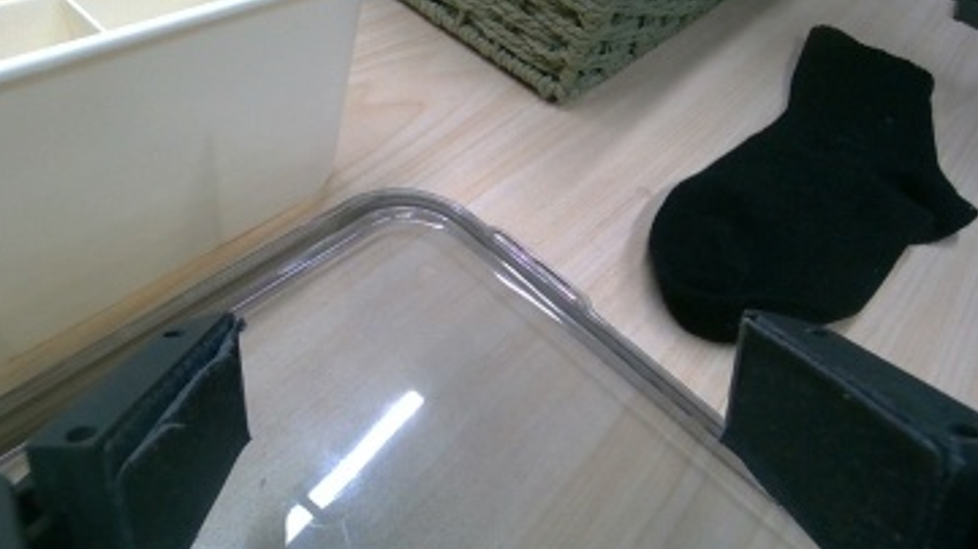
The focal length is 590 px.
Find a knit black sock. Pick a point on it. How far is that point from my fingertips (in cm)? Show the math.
Where the fingertips would meet: pixel (480, 341), depth ≈ 11.4 cm
Knit black sock: pixel (786, 226), depth ≈ 22.3 cm
Forward = object depth - fingertip depth = 22.3 - 11.4 = 10.9 cm
Right of the fingertips ≈ 12.6 cm
Down from the fingertips ≈ -3.6 cm
Straight-line distance = √(forward² + right² + down²) = √(10.9² + 12.6² + (-3.6)²) = 17.0 cm
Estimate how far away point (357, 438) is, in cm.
15.0
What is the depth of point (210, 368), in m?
0.085
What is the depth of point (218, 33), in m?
0.117
